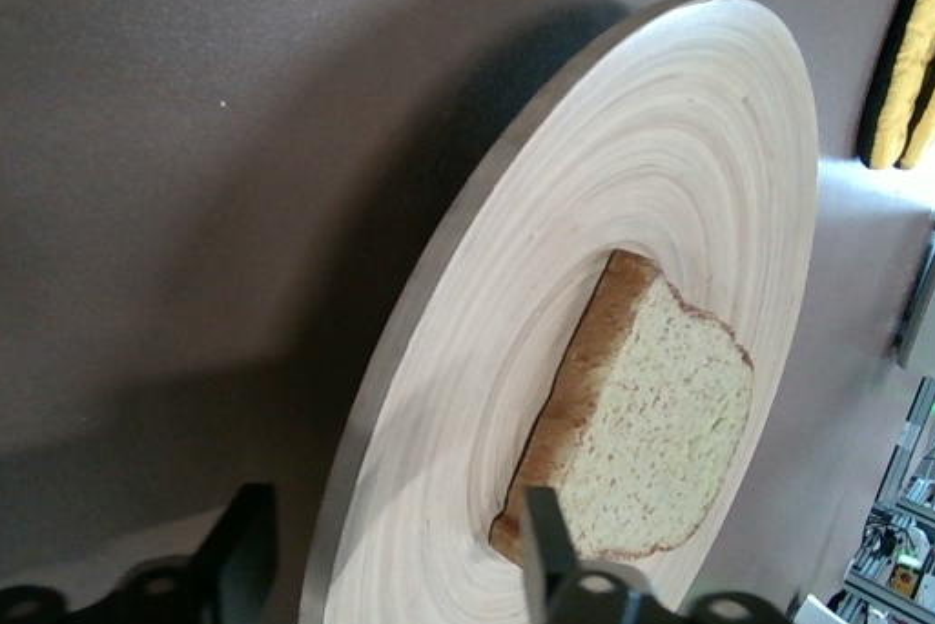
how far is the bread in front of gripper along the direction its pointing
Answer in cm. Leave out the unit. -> 11.7
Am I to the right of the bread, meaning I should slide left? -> No.
